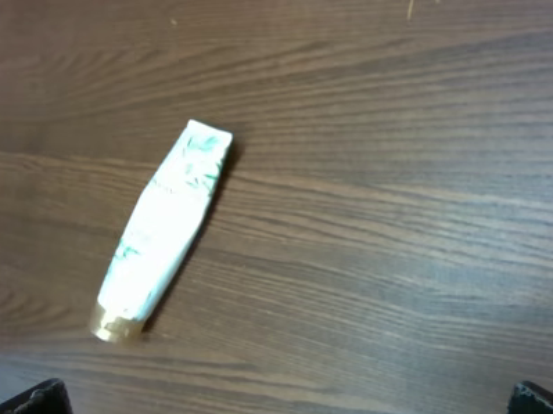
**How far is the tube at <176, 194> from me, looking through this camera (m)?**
About 0.398 meters.

